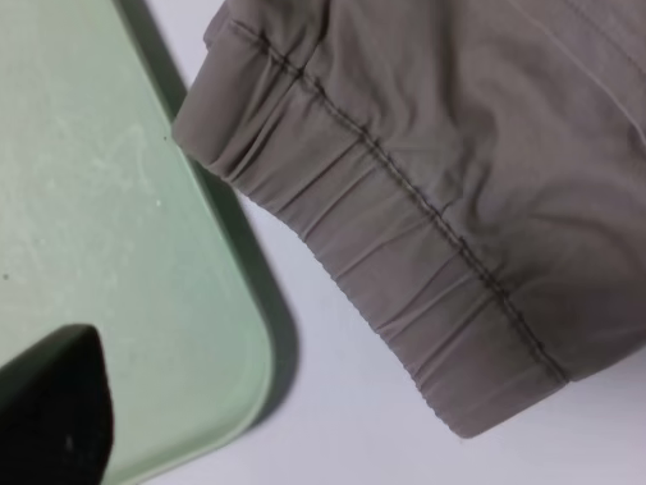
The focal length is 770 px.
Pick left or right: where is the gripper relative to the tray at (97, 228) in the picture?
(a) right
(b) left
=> a
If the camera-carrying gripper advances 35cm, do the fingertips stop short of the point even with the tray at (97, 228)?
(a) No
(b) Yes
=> a
